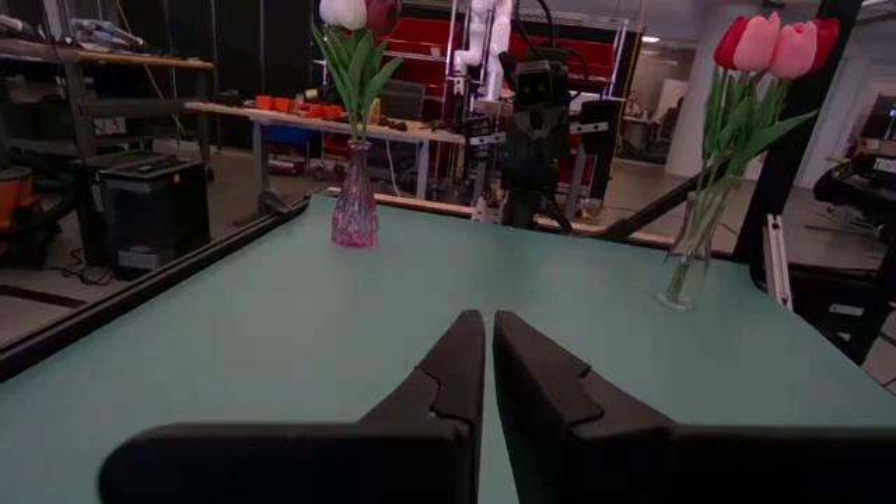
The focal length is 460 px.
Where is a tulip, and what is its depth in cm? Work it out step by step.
Position in the image: (798, 39)
Endpoints: (775, 45), (815, 55)
Size in the image = √((815 − 775)² + (55 − 45)²) = 41 px
Physical size ≈ 3.5 cm
Depth = focal length × physical size / size in the image = 460 × 3.5 / 41 = 39.3 cm
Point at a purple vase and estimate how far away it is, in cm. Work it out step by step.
Position in the image: (356, 223)
Endpoints: (354, 140), (354, 247)
Size in the image = 247 − 140 = 107 px
Physical size ≈ 14.8 cm
Depth = focal length × physical size / size in the image = 460 × 14.8 / 107 = 63.6 cm
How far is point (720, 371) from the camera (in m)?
0.443
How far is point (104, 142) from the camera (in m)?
3.208
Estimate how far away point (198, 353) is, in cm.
37.8
